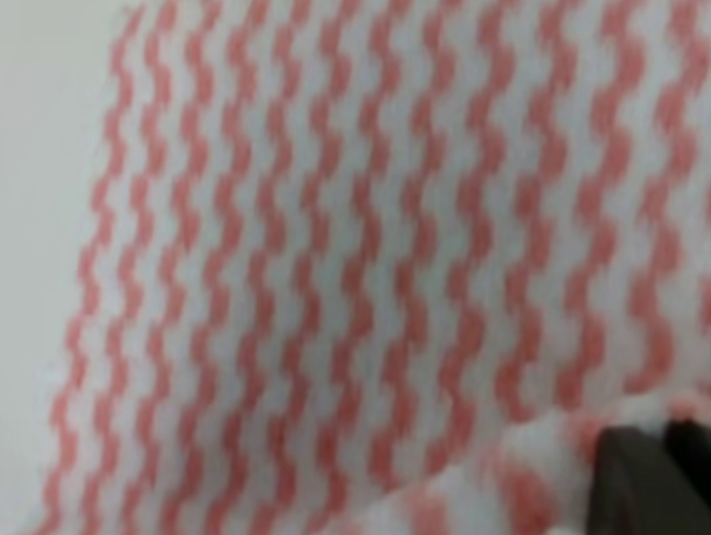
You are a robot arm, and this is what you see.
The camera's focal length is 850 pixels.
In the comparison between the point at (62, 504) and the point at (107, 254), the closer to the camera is the point at (62, 504).
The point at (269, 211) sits 19.2 centimeters from the camera.
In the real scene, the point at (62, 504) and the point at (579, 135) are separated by 13.9 centimeters, point to point.
